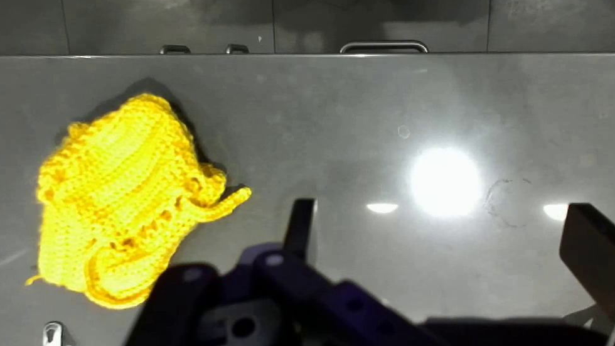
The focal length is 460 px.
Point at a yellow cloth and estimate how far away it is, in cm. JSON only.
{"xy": [127, 192], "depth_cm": 42.6}
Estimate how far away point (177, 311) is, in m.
0.094
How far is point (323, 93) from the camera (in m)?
0.434
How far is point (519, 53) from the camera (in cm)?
42.0
